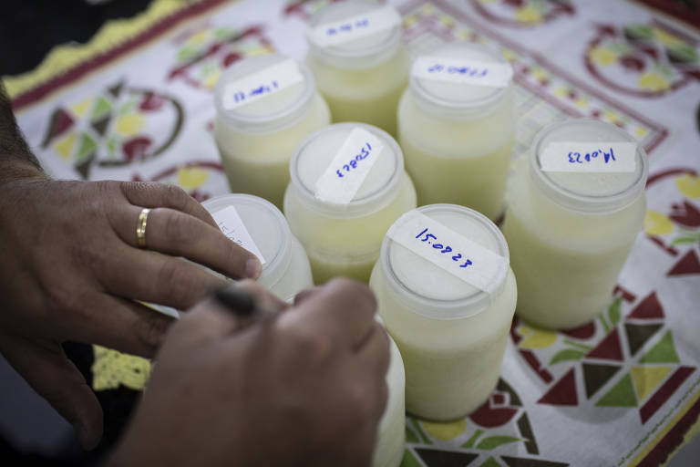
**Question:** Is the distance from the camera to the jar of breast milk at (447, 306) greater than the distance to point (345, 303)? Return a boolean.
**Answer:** True

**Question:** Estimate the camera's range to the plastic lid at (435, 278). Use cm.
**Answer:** The plastic lid at (435, 278) sits about 39.2 cm away.

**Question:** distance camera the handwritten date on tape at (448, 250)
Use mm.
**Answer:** Somewhere near 402 mm.

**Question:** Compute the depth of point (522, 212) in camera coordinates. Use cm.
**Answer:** Its depth is about 45.2 cm.

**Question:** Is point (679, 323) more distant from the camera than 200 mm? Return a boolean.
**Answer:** True

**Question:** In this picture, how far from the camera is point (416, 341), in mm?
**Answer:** It's 397 mm away.

